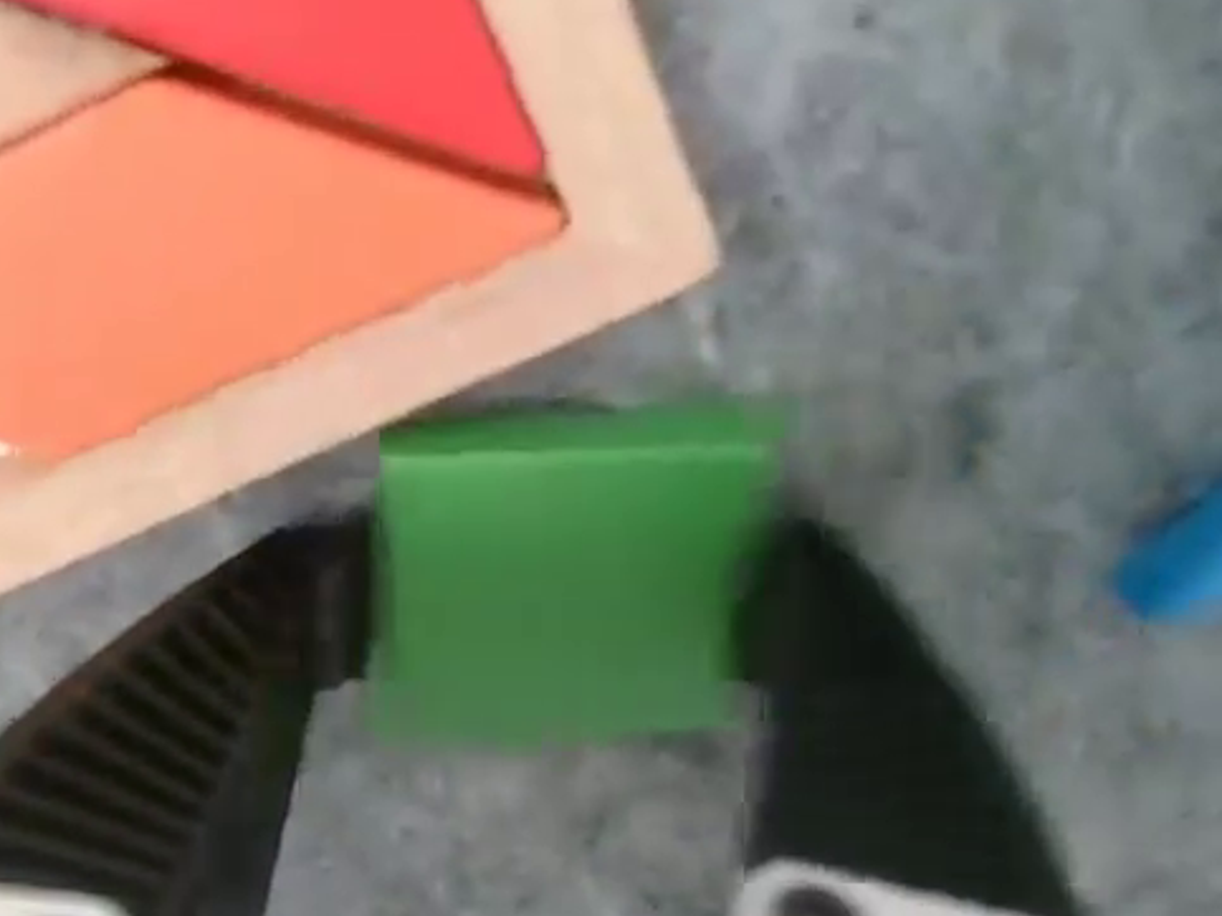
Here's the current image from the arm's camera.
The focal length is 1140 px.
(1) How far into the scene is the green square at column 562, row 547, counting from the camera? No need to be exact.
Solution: 0.10 metres
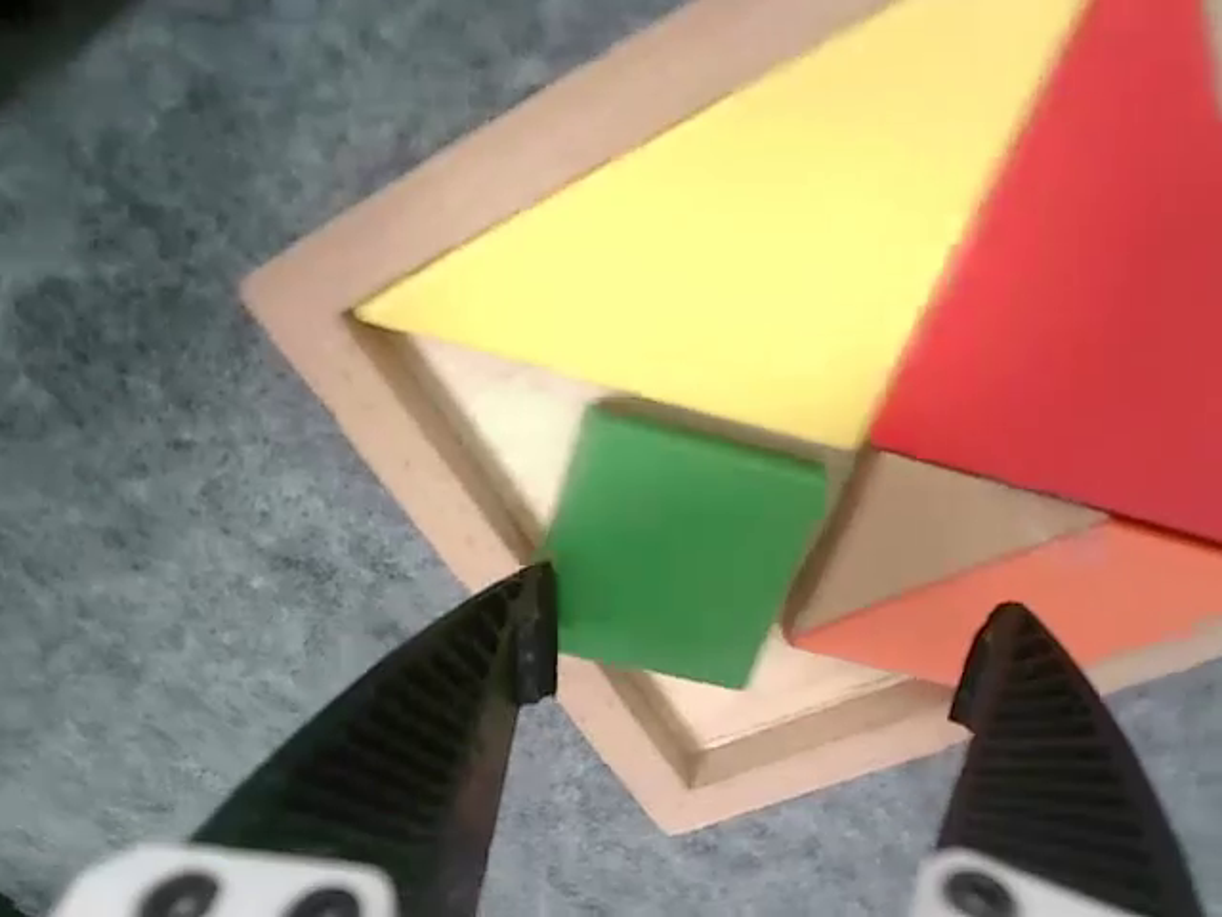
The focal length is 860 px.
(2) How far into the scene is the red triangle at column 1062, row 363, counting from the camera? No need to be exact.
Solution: 0.11 metres
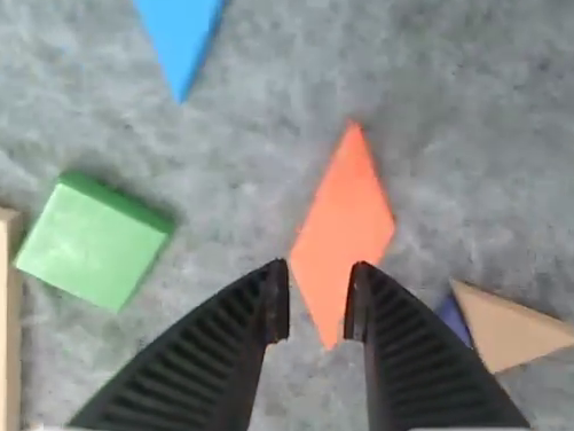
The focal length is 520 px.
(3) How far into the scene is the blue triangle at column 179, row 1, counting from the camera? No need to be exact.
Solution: 0.14 metres
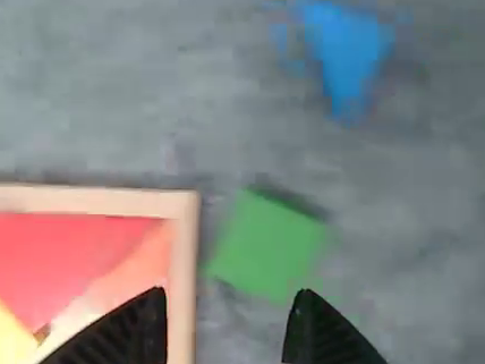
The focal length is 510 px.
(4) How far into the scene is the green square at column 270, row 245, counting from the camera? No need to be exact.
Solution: 0.19 metres
